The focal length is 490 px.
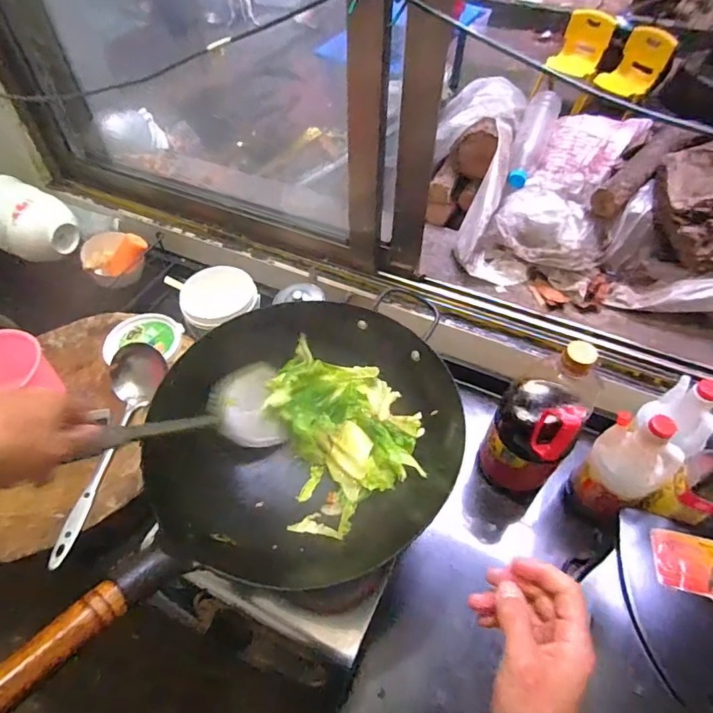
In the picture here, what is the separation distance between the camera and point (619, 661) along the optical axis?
1.763ft

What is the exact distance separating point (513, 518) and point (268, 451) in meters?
0.414

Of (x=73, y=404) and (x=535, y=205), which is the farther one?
(x=535, y=205)

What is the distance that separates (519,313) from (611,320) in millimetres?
153

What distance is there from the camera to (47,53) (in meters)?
0.873

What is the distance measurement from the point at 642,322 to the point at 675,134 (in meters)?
0.357

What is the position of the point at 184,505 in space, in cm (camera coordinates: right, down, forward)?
(-19.4, 16.9, 55.1)

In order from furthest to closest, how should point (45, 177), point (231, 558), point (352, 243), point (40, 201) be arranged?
point (45, 177) > point (40, 201) > point (352, 243) > point (231, 558)

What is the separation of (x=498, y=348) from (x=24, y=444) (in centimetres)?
65.9

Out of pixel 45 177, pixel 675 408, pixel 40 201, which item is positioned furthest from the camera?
pixel 45 177

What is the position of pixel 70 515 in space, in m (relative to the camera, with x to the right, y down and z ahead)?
(-0.376, 0.208, 0.640)

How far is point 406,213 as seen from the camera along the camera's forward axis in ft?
2.512

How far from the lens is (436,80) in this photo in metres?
0.620

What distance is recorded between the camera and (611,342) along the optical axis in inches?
30.17

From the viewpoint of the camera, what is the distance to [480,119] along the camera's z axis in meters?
0.899

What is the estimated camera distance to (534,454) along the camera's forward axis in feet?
2.113

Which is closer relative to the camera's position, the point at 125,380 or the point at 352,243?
the point at 125,380

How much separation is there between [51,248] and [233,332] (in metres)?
0.548

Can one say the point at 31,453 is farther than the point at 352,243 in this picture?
No

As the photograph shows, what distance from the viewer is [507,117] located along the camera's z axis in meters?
0.898

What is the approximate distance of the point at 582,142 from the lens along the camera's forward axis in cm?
89.8

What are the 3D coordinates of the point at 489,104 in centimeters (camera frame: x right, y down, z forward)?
(24.9, -47.4, 91.5)

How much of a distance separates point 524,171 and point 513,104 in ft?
0.447
